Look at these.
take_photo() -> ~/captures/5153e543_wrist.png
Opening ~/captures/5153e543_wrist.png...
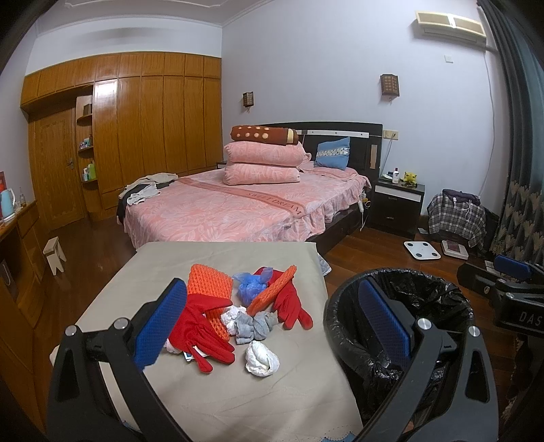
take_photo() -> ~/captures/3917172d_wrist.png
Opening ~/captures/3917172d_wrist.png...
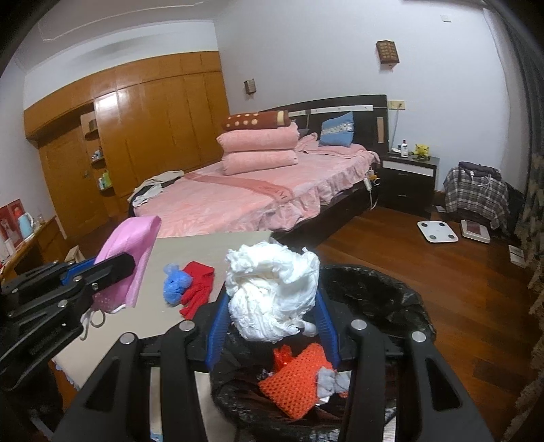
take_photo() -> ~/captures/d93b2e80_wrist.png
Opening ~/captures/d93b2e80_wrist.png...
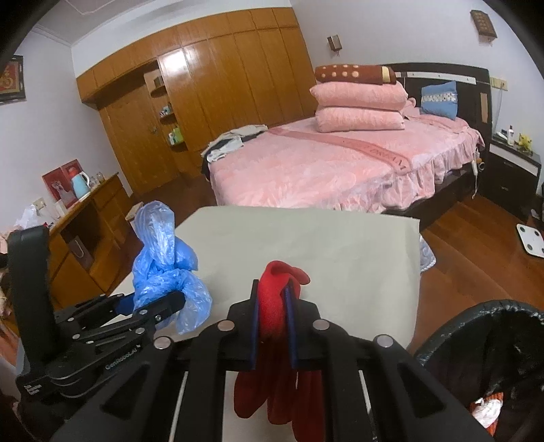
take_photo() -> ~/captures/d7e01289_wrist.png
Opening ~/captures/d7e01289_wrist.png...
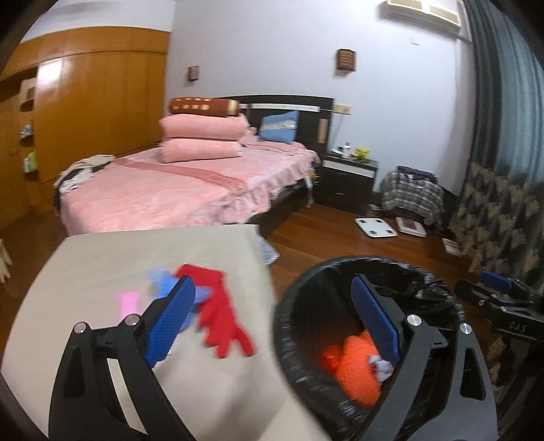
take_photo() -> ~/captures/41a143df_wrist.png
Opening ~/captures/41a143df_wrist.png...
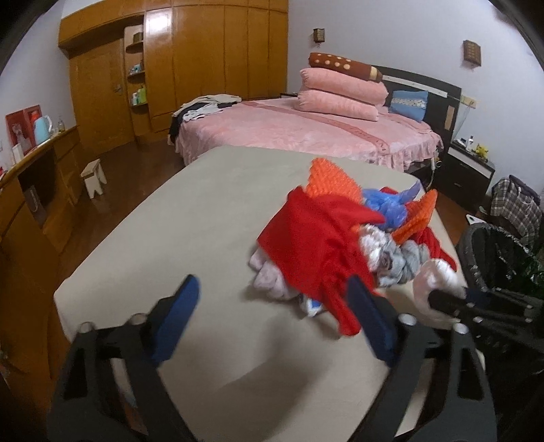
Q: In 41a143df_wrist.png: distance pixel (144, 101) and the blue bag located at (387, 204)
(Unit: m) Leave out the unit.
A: 3.24
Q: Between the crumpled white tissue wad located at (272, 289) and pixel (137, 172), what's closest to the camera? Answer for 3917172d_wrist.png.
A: crumpled white tissue wad located at (272, 289)
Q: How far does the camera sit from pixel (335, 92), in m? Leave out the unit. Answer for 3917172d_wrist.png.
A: 1.85
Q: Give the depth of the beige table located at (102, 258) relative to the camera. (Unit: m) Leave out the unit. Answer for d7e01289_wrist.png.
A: 0.35
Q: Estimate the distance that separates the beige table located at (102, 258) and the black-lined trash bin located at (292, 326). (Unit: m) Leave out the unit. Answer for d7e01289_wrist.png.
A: 0.43
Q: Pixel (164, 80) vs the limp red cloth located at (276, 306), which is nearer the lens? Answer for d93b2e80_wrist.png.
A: limp red cloth located at (276, 306)
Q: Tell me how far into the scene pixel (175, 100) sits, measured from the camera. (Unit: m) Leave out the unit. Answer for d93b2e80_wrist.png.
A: 2.32
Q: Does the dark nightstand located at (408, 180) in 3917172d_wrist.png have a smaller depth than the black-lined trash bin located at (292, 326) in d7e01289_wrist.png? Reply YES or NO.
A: NO
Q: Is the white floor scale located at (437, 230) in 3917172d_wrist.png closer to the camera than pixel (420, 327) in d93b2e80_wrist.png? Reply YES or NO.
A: NO
